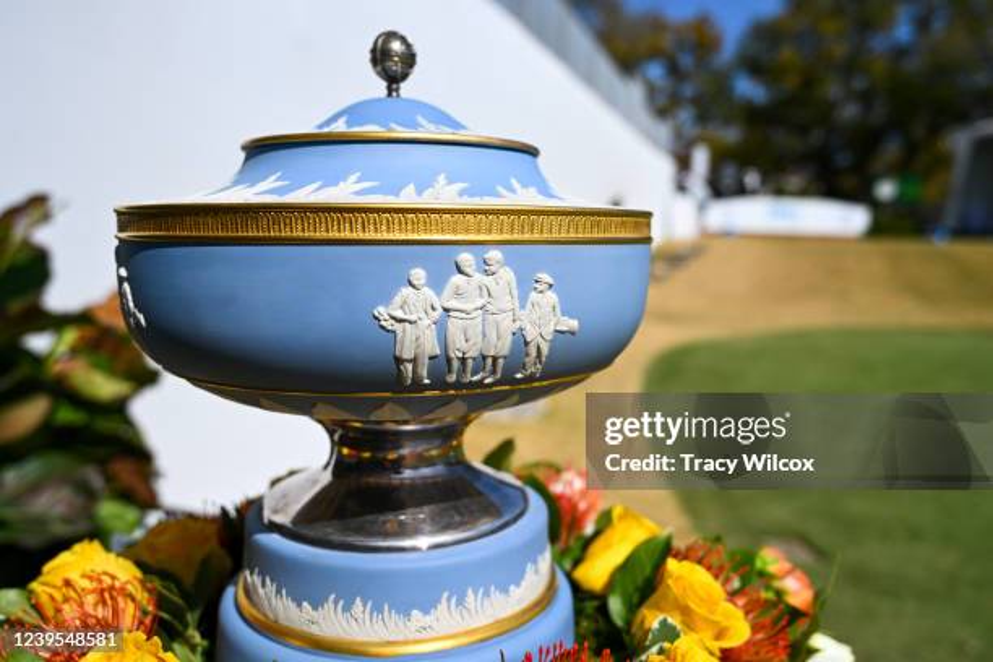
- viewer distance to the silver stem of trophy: 723 mm
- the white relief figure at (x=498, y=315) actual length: 74 mm
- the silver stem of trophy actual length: 174 mm
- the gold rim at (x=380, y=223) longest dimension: 293 mm
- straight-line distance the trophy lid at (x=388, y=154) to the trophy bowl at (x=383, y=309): 110 mm
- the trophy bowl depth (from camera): 585 mm
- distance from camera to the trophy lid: 642 mm
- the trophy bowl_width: 300 mm
